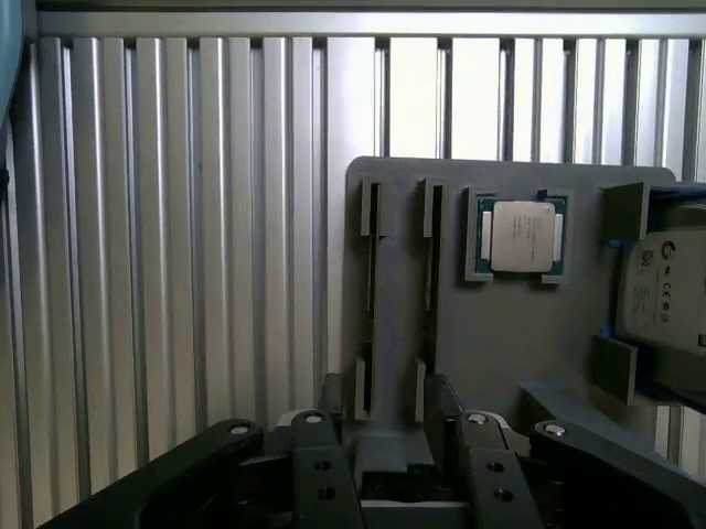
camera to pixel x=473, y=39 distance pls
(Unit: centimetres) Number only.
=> 27.6
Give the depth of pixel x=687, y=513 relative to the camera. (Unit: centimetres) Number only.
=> 7.1
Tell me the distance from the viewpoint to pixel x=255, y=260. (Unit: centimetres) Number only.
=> 28.3
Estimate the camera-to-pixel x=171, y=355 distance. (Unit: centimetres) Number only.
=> 28.5
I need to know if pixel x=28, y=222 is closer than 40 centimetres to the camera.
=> yes
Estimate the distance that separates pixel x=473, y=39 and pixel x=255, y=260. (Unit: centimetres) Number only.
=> 20.0
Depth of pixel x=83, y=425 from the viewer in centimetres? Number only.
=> 29.1
